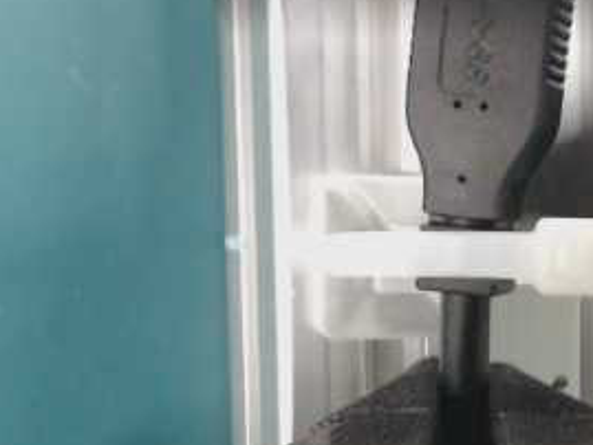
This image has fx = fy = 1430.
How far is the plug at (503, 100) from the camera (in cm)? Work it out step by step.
True size ≈ 1.6 cm
Endpoints: (406, 92), (560, 106)
Size in the image = √((560 − 406)² + (106 − 92)²) = 155 px
Distance from the camera = focal length × true size / size in the image = 1430 × 1.6 / 155 = 14.8 cm
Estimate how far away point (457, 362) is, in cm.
15.6
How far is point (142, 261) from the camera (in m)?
0.19
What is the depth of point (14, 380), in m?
0.19
